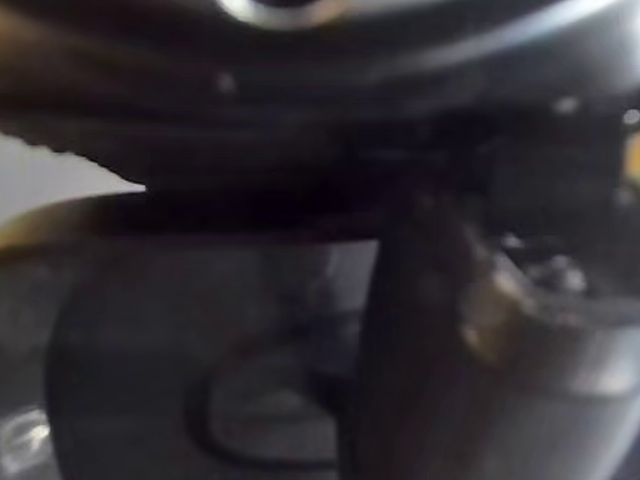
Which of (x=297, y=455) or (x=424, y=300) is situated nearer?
(x=424, y=300)

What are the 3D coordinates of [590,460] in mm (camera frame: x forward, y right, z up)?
(43, 26, -21)

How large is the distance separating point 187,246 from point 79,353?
0.04 meters

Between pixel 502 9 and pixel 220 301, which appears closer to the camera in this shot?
pixel 502 9

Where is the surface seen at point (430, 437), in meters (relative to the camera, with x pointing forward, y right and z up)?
(0.048, 0.012, -0.022)

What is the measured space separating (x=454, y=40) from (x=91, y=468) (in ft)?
0.30

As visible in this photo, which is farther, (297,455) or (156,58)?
(297,455)

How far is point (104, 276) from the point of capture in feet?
0.23

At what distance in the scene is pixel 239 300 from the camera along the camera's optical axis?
0.07 meters

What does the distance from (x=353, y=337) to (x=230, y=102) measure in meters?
0.05

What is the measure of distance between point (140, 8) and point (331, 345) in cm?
5.8

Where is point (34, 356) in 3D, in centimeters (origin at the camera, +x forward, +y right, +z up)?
(7.4, -5.1, -2.1)

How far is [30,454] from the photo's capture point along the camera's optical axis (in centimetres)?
7.6

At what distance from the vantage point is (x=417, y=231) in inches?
1.93

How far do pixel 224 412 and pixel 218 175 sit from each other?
1.82 inches

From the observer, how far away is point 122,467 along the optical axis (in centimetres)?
8.0

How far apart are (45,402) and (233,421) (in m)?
0.04

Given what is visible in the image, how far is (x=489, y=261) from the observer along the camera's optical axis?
41mm

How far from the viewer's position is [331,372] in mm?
81

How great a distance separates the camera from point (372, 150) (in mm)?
55

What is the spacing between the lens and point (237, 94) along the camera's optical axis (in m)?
0.05
